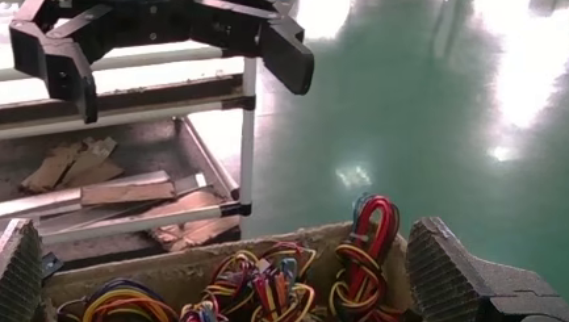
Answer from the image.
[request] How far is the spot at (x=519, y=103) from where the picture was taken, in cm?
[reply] 300.7
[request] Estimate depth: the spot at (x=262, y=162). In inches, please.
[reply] 95.9
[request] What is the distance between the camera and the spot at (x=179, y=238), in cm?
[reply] 143.9
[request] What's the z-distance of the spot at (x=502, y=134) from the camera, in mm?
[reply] 2721
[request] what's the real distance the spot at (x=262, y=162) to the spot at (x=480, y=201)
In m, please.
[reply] 0.841
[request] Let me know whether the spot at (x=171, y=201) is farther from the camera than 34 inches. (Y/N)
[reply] Y
